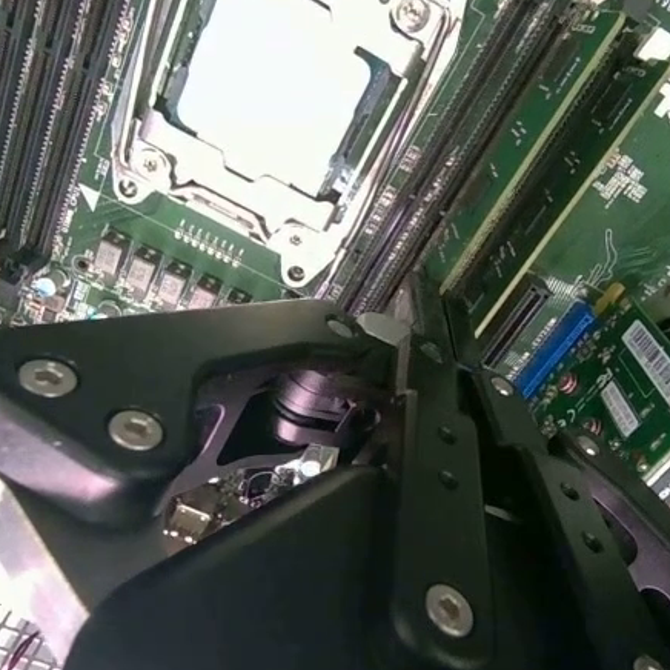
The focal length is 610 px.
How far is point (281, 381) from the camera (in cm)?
11.1
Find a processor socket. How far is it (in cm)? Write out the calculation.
Position in the image: (281, 103)
Edge pixels: (170, 31), (399, 148)
Apparent span = √((399 − 170)² + (148 − 31)²) = 257 px
Actual span ≈ 6.7 cm
Distance = focal length × actual span / apparent span = 610 × 6.7 / 257 = 15.9 cm
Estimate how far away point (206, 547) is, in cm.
6.8
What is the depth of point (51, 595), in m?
0.066
